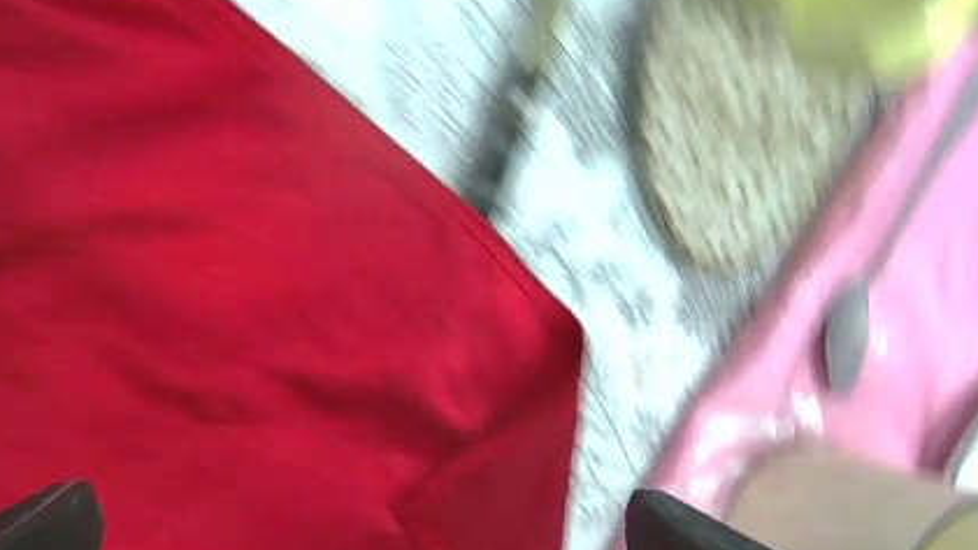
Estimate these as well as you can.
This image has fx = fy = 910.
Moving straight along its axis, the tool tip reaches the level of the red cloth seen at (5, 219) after 0.11 m.
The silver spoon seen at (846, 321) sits 0.33 m from the gripper's fingertips.
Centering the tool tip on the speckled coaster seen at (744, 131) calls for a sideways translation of 0.14 m to the right.
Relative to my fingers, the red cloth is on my left.
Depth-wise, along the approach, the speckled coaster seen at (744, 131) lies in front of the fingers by 0.22 m.
